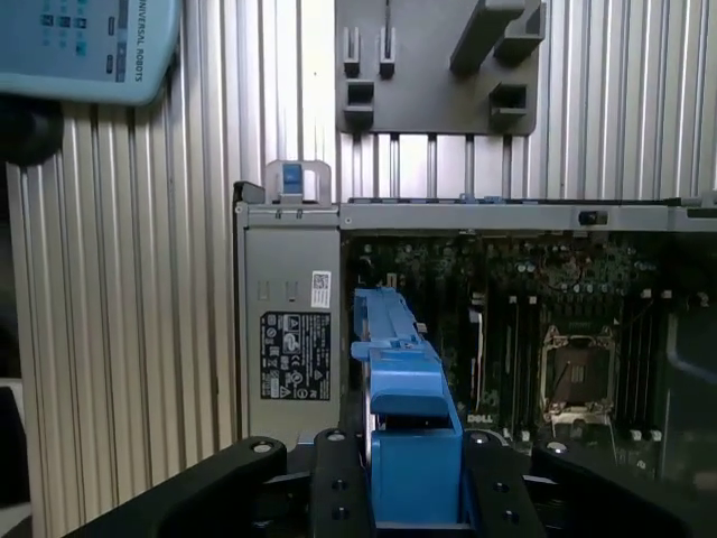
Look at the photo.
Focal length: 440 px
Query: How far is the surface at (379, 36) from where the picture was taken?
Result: 0.447 m.
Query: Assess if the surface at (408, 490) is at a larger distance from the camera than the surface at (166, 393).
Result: No.
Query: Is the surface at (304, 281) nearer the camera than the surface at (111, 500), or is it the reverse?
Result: The surface at (304, 281).
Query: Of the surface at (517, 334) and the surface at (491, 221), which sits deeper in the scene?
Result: The surface at (517, 334).
